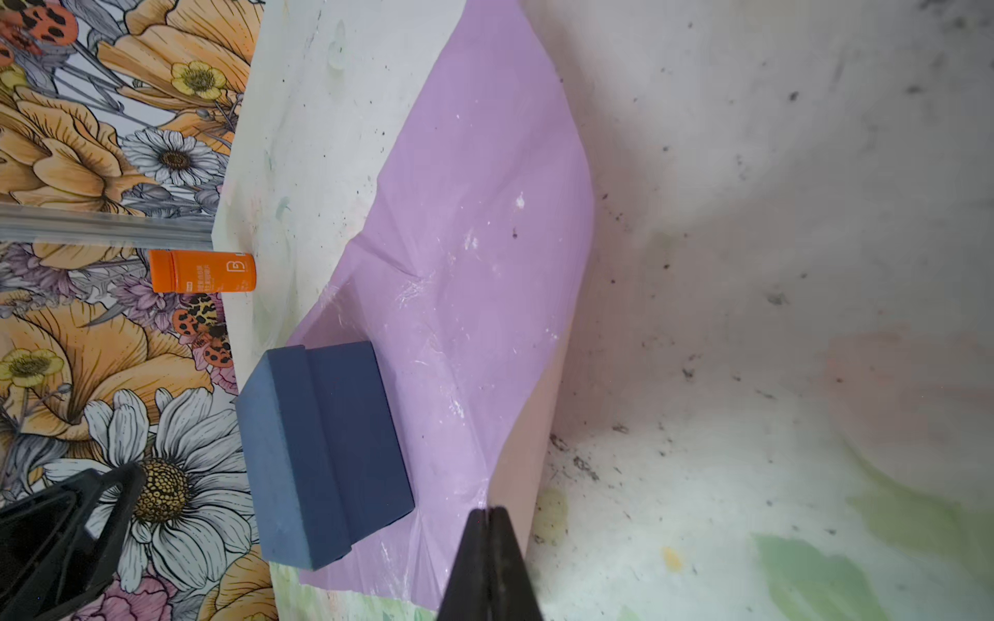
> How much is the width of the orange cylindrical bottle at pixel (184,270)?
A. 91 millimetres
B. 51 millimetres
B.
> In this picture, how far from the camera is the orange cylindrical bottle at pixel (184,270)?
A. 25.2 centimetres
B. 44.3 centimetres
B.
